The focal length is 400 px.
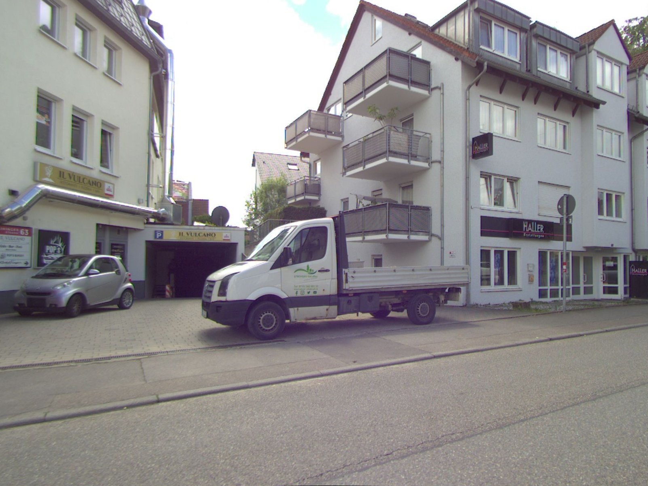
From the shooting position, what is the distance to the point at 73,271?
10071 mm

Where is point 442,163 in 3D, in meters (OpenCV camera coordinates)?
(4.26, -2.73, 14.27)

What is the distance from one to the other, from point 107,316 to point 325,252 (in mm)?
5387

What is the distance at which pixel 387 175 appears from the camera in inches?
672

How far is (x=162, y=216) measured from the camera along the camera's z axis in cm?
1662

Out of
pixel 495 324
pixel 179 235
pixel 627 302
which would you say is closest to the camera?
pixel 495 324

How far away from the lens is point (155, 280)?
2451 centimetres

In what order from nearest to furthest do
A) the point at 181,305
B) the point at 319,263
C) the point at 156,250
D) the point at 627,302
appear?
the point at 319,263
the point at 181,305
the point at 627,302
the point at 156,250

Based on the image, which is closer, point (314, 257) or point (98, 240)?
point (314, 257)

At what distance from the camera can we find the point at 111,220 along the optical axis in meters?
14.3

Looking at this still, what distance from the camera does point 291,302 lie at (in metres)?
7.66

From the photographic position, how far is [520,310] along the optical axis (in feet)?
34.9

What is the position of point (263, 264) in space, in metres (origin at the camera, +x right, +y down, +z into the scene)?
(-1.13, 0.38, 7.45)

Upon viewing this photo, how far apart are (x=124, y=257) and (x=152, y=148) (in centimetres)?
681

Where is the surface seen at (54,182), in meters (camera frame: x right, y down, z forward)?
(-7.92, -1.72, 11.95)

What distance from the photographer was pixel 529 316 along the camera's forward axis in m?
9.78

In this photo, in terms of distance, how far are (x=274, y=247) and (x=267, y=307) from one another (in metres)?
1.09

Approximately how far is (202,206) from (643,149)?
6351 centimetres

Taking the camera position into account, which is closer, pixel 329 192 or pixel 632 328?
pixel 632 328

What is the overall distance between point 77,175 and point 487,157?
1368cm

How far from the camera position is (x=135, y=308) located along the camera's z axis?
10873 millimetres

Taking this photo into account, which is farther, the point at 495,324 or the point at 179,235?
the point at 179,235

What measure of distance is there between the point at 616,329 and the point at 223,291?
8.09 metres
